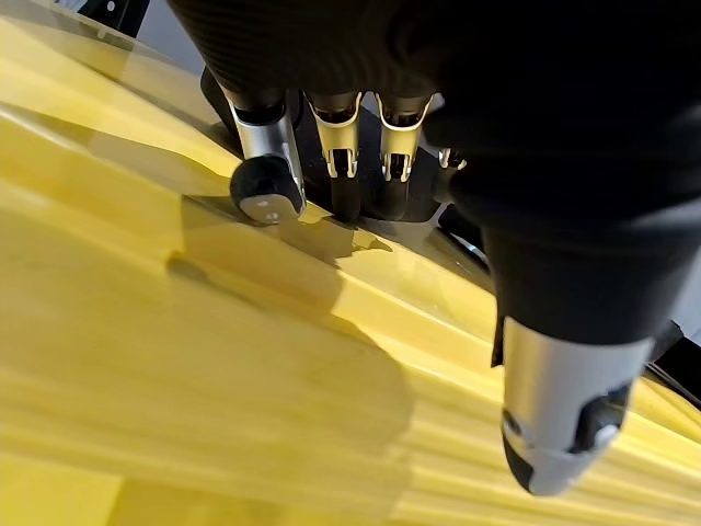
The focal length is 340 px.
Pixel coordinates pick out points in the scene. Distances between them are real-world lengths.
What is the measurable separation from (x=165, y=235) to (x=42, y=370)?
1.86 inches

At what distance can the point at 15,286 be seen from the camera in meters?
0.076

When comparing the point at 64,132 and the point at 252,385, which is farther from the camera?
the point at 252,385

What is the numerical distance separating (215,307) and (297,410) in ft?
0.130

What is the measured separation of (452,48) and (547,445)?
79 millimetres

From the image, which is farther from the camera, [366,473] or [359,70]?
[366,473]

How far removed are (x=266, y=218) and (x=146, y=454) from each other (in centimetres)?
7.6

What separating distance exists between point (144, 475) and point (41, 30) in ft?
0.699

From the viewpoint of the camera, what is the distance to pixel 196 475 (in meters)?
0.103

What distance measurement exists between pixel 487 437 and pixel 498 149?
0.104 metres

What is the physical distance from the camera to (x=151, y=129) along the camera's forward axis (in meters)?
0.115

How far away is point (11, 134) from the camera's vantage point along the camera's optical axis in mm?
67

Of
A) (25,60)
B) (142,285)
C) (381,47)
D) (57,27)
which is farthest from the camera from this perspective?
(57,27)

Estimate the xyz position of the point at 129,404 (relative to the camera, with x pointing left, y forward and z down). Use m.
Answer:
(0.061, 0.092, 0.033)

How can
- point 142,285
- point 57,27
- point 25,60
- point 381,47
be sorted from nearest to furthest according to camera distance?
1. point 381,47
2. point 142,285
3. point 25,60
4. point 57,27

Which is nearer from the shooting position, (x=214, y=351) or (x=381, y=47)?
(x=381, y=47)

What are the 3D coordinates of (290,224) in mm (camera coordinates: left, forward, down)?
(20, 103, -18)

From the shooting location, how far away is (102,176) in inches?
2.88

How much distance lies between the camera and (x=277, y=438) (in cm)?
10.5

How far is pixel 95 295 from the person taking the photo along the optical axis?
80 millimetres

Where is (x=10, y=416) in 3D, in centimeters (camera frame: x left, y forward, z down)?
(9.0, 8.7, 3.5)

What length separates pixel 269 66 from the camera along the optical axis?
0.078m

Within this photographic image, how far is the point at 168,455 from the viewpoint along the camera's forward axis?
3.95 inches
